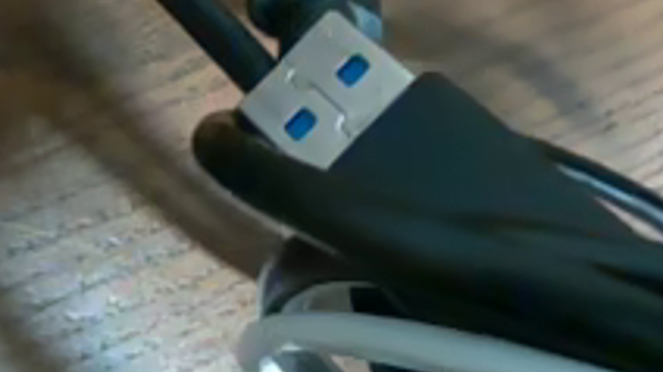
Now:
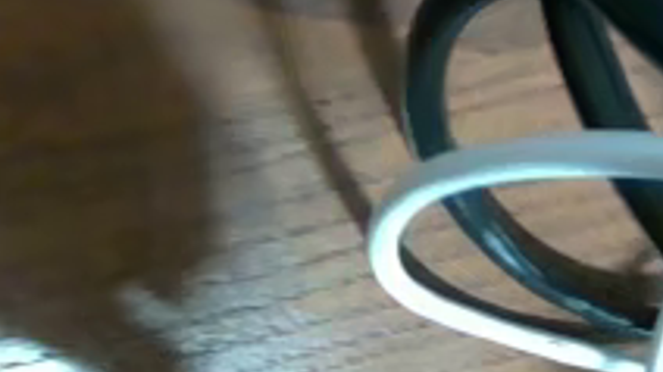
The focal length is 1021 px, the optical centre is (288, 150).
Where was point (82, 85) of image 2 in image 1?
out of view
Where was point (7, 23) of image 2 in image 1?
out of view
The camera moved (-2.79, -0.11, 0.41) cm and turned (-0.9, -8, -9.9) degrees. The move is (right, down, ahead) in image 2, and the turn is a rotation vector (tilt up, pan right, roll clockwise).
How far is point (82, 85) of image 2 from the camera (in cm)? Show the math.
In image 1: out of view, so can't triangulate
Depth by eye ~ 9.9 cm
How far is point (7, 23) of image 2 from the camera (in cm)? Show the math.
In image 1: out of view, so can't triangulate
Depth by eye ~ 9.4 cm
